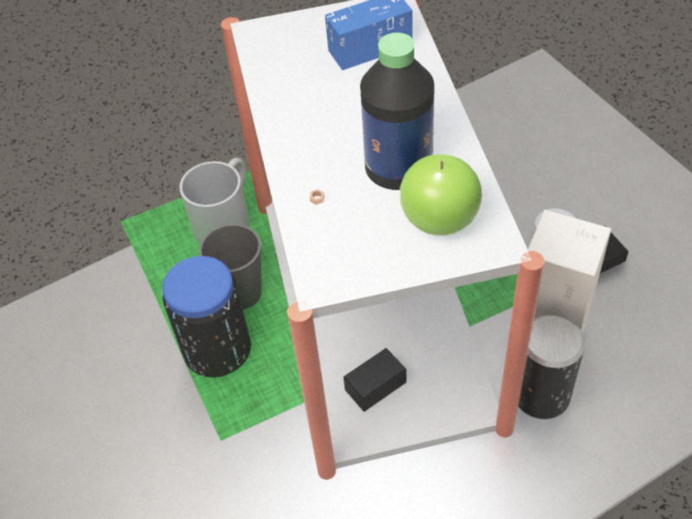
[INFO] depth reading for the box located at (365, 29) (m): 0.95
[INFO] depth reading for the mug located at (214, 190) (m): 1.26
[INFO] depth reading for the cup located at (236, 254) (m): 1.18
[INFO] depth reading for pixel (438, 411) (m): 1.06
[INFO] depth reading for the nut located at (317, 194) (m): 0.87
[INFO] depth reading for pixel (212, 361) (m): 1.09
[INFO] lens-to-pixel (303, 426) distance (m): 1.08
